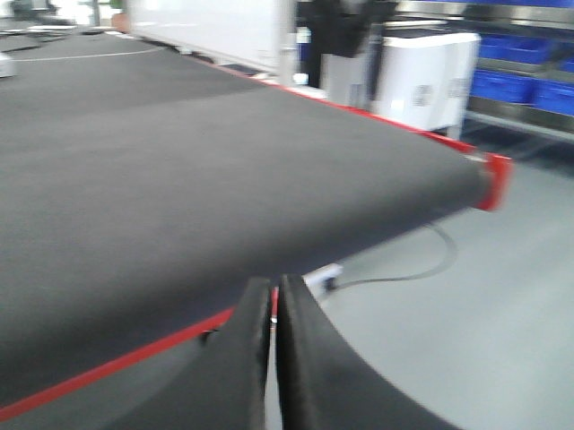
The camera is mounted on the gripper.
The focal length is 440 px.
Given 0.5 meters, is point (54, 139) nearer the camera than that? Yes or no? No.
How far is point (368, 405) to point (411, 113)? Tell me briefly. approx 1.97 meters
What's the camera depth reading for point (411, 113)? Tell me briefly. Approximately 1.91 meters.
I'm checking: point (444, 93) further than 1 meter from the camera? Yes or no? Yes.
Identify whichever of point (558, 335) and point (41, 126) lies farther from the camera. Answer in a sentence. I'd go with point (558, 335).
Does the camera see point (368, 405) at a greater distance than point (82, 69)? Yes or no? No.
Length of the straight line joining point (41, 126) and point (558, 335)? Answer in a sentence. My estimate is 1.67 meters.
